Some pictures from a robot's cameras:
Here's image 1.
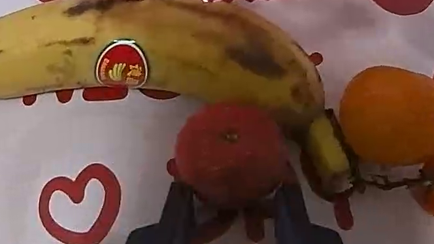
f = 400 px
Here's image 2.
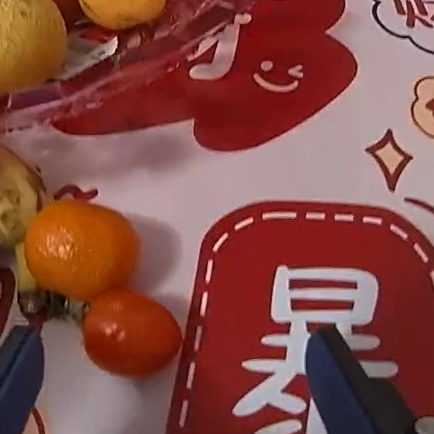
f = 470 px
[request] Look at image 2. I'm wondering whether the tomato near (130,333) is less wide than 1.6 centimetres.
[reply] No.
